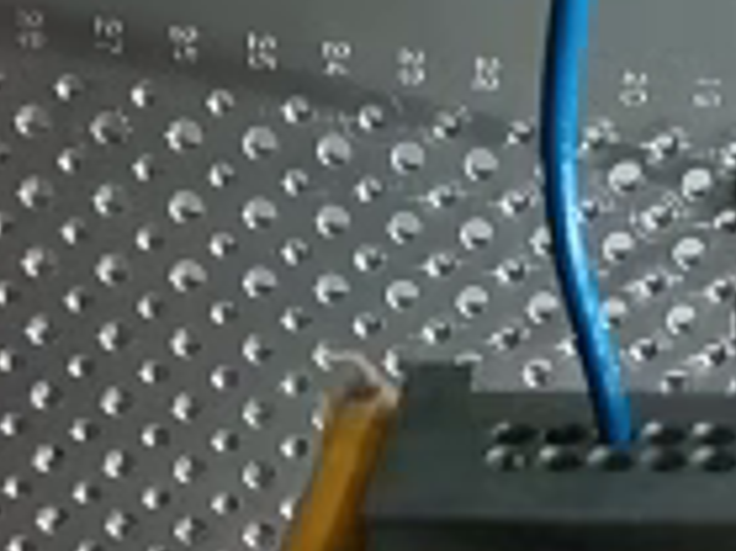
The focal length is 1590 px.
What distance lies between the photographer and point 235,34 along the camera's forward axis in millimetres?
472

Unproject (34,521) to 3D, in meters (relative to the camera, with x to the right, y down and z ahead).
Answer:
(-0.104, 0.079, 0.534)

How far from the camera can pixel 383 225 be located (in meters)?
0.48

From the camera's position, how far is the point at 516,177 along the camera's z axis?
0.47 m

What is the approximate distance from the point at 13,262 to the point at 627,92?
19.1 centimetres

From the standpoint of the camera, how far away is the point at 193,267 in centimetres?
49.9

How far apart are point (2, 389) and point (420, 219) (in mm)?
142

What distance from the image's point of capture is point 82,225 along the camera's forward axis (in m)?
0.50

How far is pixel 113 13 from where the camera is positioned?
0.48m

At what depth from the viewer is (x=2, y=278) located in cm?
50.8

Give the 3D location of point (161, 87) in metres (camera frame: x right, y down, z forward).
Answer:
(-0.057, -0.053, 0.481)

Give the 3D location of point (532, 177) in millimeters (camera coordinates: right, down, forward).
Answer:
(48, -29, 470)

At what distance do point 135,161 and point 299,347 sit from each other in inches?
2.82

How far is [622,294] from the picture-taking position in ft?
1.56

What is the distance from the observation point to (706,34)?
1.465 feet
